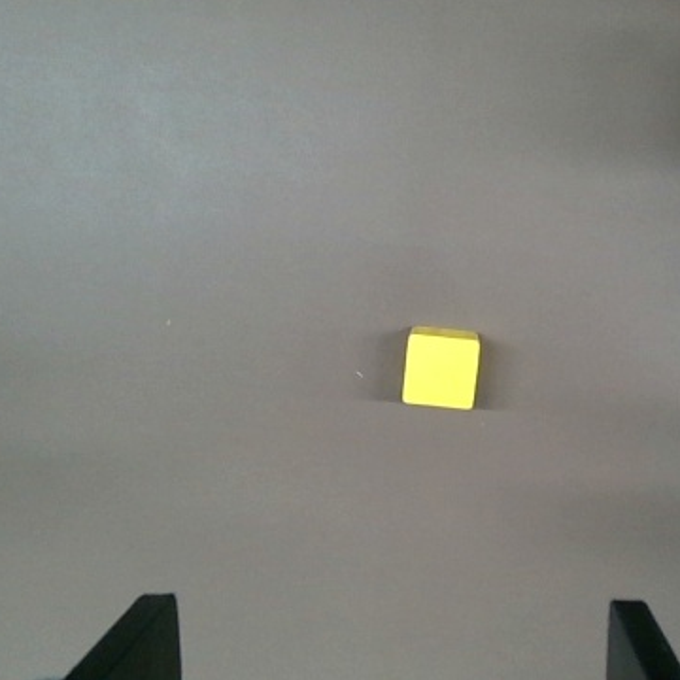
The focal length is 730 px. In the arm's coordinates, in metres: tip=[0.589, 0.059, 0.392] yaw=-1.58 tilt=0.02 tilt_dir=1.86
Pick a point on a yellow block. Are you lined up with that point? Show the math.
Yellow block: at (441, 357)
Where the gripper would land: (439, 378)
Gap right in the picture ≈ 0.001 m
Gap up in the picture ≈ 0.014 m
Picture right, in the arm's axes = (cos(yaw), sin(yaw)) = (cos(-1.58), sin(-1.58)) = (-0.009, -1.000)
Picture up, in the arm's axes = (-sin(yaw), cos(yaw)) = (1.000, -0.009)
Move = gap right × picture right + gap up × picture up = 0.001 × (-0.009, -1.000) + 0.014 × (1.000, -0.009) = (0.014, -0.001) m
Goal = tip + move = (0.589, 0.059) + (0.014, -0.001) = (0.603, 0.058) m
Distance to move = √(0.014² + (-0.001)²) = 0.014 m
Lined up (within 0.02 m)? 0.014 < 0.02, so yes
